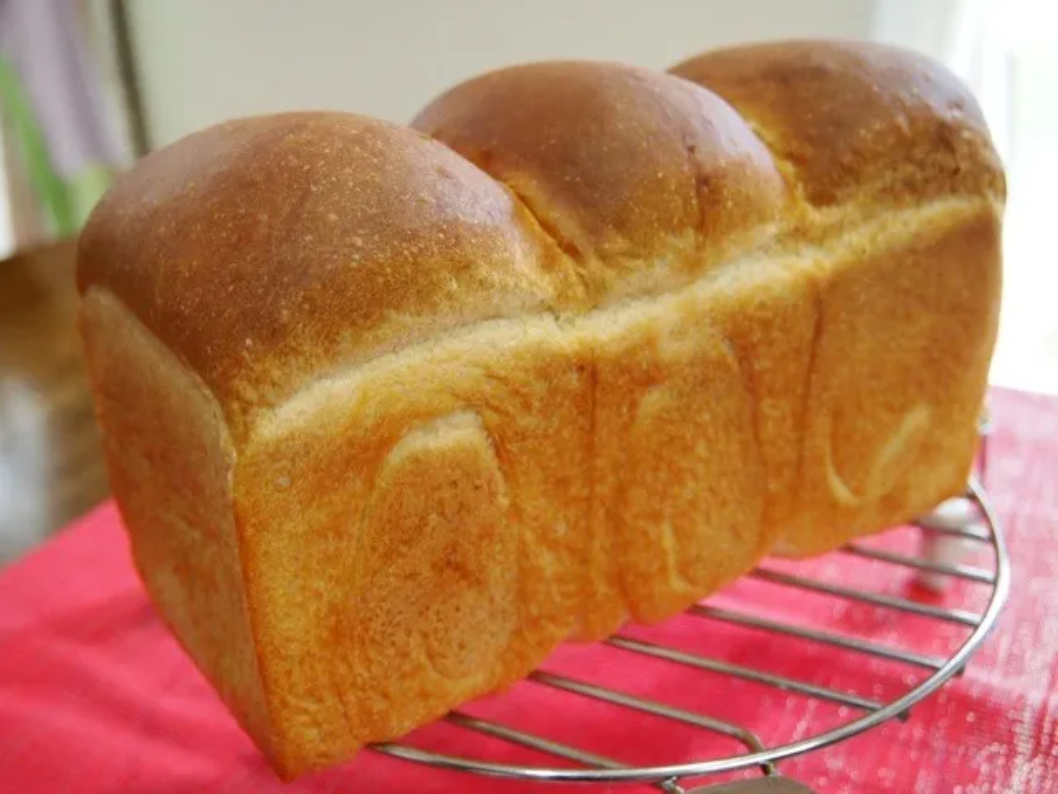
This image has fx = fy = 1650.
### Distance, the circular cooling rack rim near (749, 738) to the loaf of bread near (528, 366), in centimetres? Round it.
approx. 10 cm

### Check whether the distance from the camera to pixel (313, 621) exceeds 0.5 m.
nope

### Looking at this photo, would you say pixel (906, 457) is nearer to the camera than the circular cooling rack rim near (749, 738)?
nope

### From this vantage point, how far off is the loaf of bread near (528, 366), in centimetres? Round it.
approx. 38 cm

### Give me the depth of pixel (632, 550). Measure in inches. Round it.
approx. 16 in

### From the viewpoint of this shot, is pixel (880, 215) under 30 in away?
yep

